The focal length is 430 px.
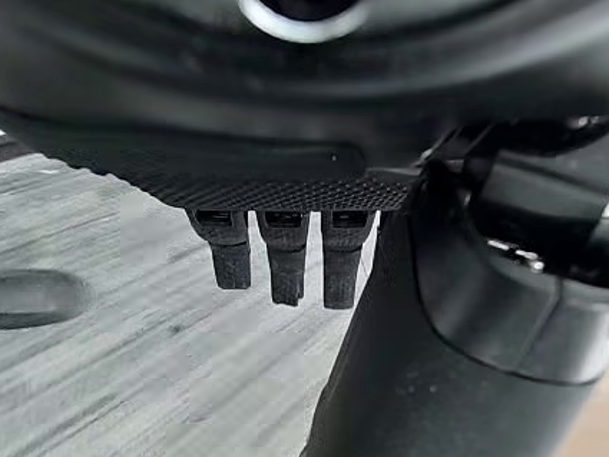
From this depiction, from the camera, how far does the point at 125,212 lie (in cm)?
66.3

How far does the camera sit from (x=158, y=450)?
0.641m

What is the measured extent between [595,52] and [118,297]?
0.673 metres

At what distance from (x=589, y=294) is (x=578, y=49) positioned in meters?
0.027

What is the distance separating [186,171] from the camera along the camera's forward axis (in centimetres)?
6.5

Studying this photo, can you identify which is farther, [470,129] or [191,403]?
[191,403]

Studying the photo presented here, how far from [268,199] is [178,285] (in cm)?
65.2

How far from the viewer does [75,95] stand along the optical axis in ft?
0.176

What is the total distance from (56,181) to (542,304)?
669 millimetres

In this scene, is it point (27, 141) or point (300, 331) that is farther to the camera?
point (300, 331)

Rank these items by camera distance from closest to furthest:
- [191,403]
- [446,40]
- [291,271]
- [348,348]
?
[446,40], [348,348], [291,271], [191,403]

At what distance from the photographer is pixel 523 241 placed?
0.060 metres

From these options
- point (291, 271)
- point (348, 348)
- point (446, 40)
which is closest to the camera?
point (446, 40)

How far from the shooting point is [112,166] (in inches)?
2.61

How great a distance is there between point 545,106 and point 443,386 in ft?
0.122

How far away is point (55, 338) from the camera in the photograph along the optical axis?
1.891 ft

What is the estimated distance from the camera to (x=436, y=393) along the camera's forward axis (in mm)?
58

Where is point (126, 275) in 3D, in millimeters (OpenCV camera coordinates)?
(-260, 71, 648)

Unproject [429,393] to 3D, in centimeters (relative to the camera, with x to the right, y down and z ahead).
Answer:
(1.7, 2.3, 5.8)

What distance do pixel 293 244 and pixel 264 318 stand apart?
689 millimetres

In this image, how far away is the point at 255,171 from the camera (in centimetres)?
6.3

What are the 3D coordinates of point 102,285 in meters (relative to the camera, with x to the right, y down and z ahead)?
(-0.285, 0.083, 0.626)

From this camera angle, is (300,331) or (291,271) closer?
(291,271)
